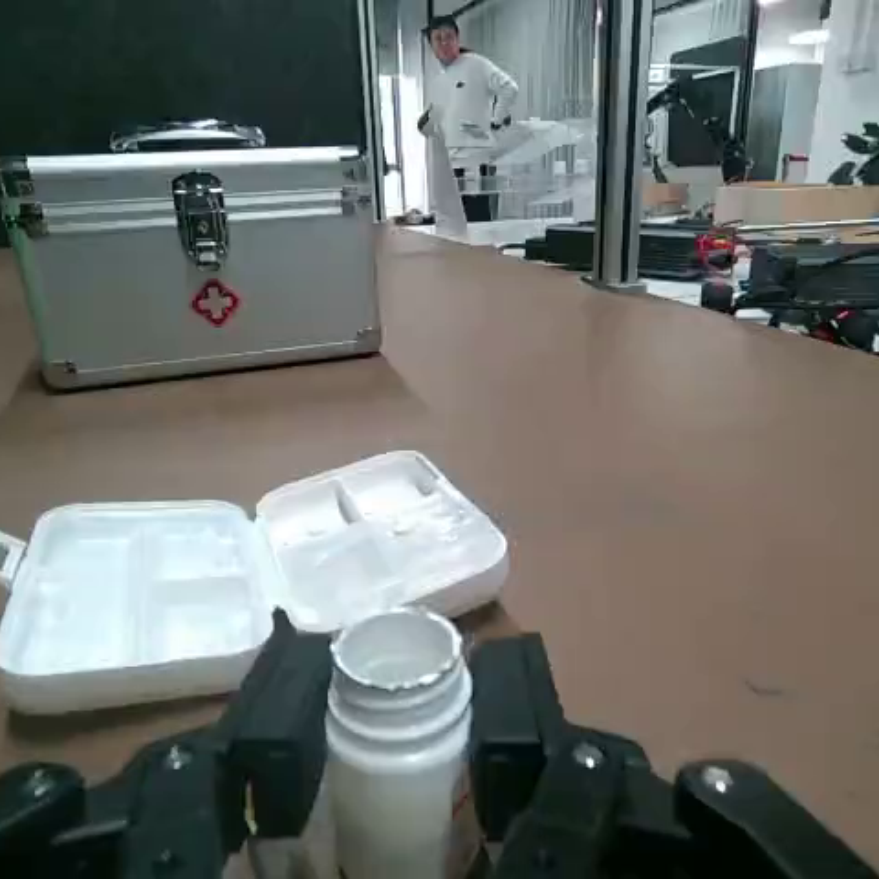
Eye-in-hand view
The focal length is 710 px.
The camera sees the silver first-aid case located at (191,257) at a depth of 50 centimeters.
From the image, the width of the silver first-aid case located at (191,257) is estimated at 15 centimeters.
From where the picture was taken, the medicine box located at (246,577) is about 25 centimeters away.
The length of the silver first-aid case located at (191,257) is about 24 centimeters.
